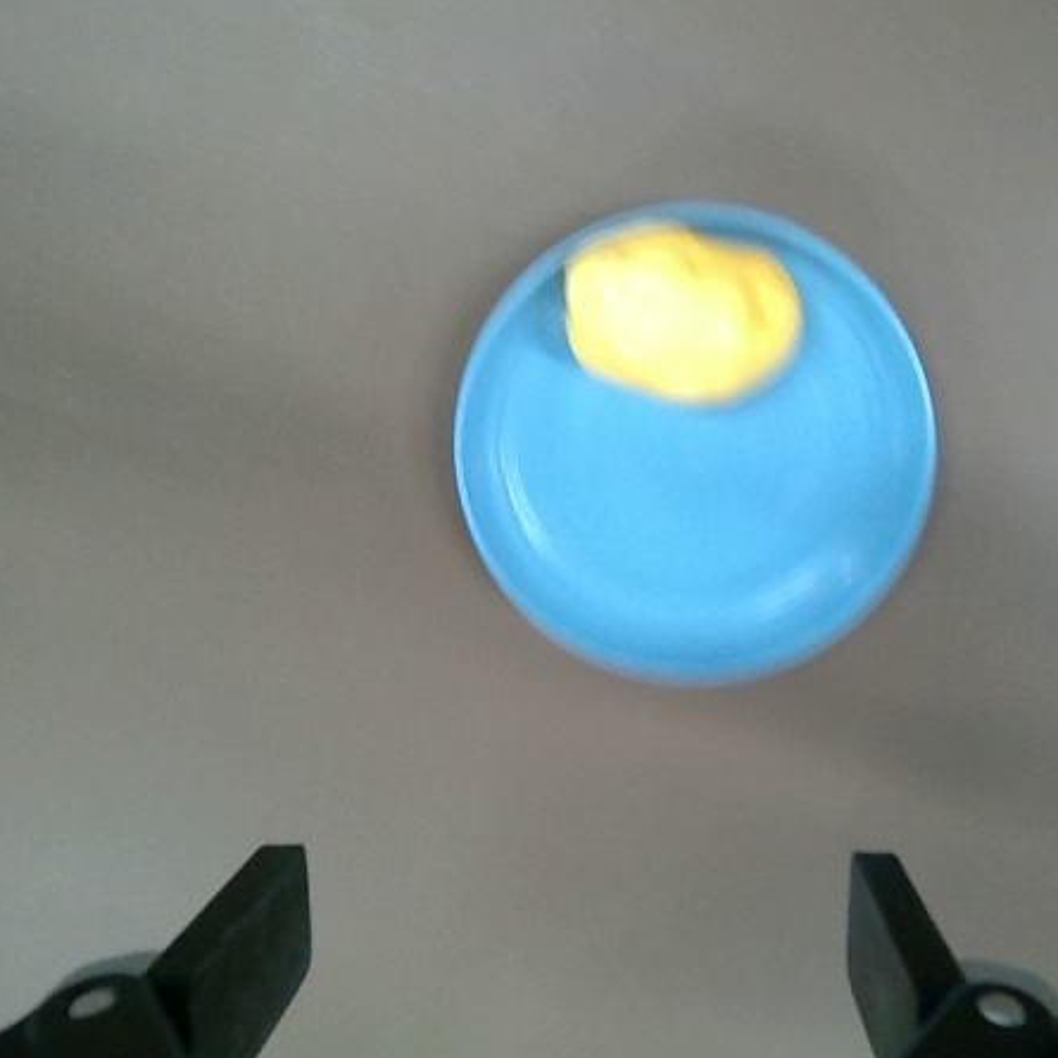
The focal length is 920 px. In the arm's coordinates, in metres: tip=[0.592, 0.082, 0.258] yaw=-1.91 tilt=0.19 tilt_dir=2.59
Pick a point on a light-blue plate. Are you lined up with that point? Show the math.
Light-blue plate: pixel (681, 543)
Going straight down, the gripper lands at: (639, 501)
Gap right in the image ≈ 0.017 m
Gap up in the image ≈ -0.019 m
Image right, in the arm's axes = (cos(yaw), sin(yaw)) = (cos(-1.91), sin(-1.91)) = (-0.333, -0.943)
Image up, in the arm's axes = (-sin(yaw), cos(yaw)) = (0.943, -0.333)
Move = gap right * image right + gap up * image up = 0.017 * (-0.333, -0.943) + (-0.019) * (0.943, -0.333) = (-0.024, -0.010) m
New position = tip + move = (0.592, 0.082) + (-0.024, -0.010) = (0.568, 0.072) m
Distance to move = sqrt((-0.024)^2 + (-0.010)^2) = 0.026 m
Lined up (within 0.02 m)? 0.026 >= 0.02, so no
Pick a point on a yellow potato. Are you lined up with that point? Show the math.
Yellow potato: pixel (685, 317)
Going straight down, the gripper lands at: (639, 501)
Gap right in the image ≈ 0.019 m
Gap up in the image ≈ 0.081 m
Image right, in the arm's axes = (cos(yaw), sin(yaw)) = (cos(-1.91), sin(-1.91)) = (-0.333, -0.943)
Image up, in the arm's axes = (-sin(yaw), cos(yaw)) = (0.943, -0.333)
Move = gap right * image right + gap up * image up = 0.019 * (-0.333, -0.943) + 0.081 * (0.943, -0.333) = (0.070, -0.045) m
New position = tip + move = (0.592, 0.082) + (0.070, -0.045) = (0.662, 0.037) m
Distance to move = sqrt(0.070^2 + (-0.045)^2) = 0.083 m
Lined up (within 0.02 m)? 0.083 >= 0.02, so no
